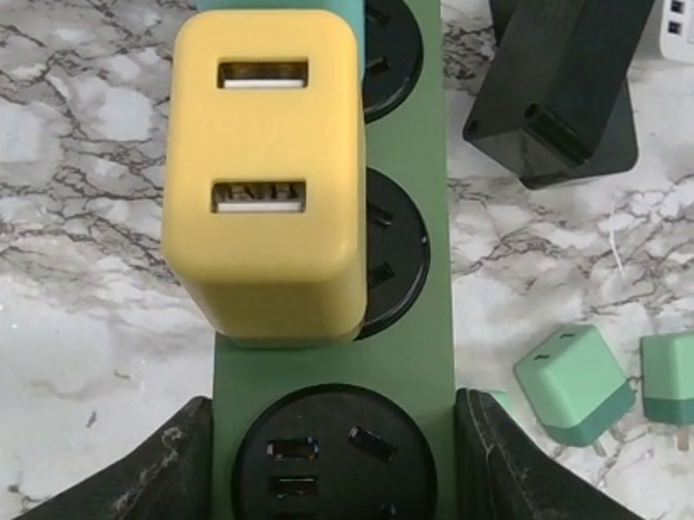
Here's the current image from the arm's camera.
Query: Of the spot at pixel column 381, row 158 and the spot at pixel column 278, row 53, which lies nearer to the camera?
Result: The spot at pixel column 278, row 53 is closer to the camera.
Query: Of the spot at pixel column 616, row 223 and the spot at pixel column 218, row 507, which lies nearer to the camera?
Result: The spot at pixel column 218, row 507 is closer to the camera.
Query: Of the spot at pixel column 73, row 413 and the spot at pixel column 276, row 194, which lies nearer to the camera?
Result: The spot at pixel column 276, row 194 is closer to the camera.
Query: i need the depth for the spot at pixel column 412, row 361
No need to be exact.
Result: Roughly 136 mm.
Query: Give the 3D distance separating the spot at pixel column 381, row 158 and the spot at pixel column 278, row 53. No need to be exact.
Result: Straight line: 51 mm.
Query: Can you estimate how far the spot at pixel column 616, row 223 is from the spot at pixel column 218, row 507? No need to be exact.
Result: They're about 312 mm apart.
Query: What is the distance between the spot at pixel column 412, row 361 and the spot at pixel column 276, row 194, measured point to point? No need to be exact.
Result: approx 51 mm
